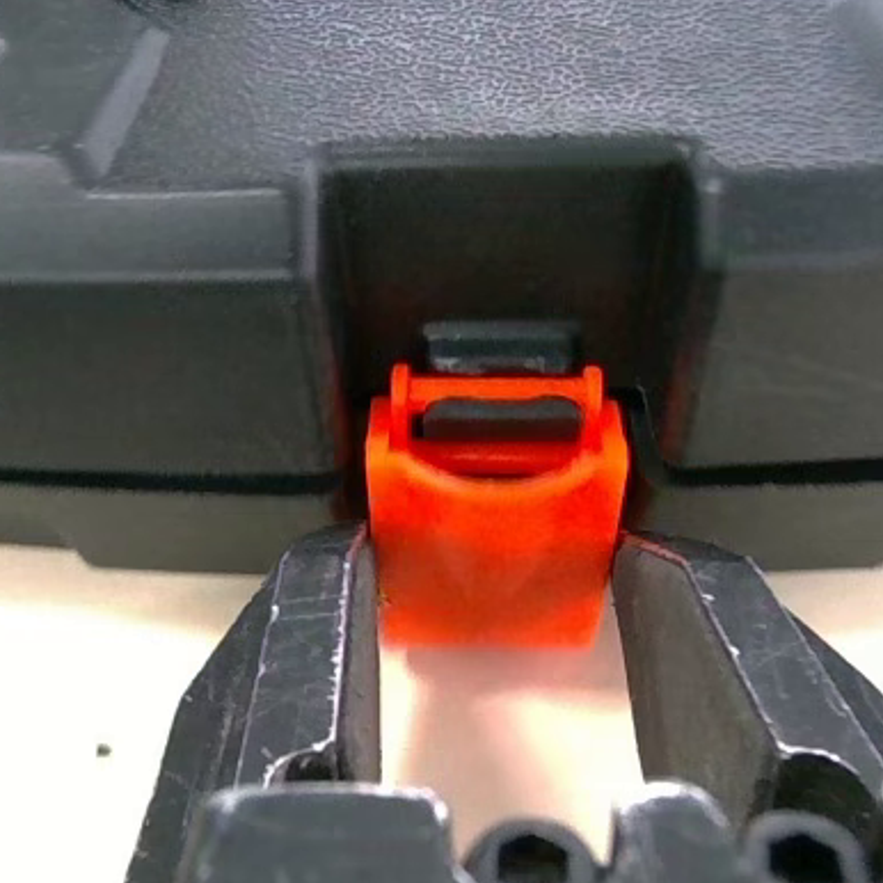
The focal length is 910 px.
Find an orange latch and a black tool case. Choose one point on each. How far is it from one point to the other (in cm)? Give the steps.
Orange latch: at (497, 474), depth ≈ 9.5 cm
Black tool case: at (81, 259), depth ≈ 7.8 cm
Offset across the image ≈ 4.1 cm
Depth offset = 9.5 − 7.8 = 1.7 cm
Straight-line distance = √(offset across the image² + depth offset²) = √(4.1² + 1.7²) = 4.4 cm
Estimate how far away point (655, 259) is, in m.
0.084
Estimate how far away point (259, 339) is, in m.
0.082
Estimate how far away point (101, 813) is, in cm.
11.1
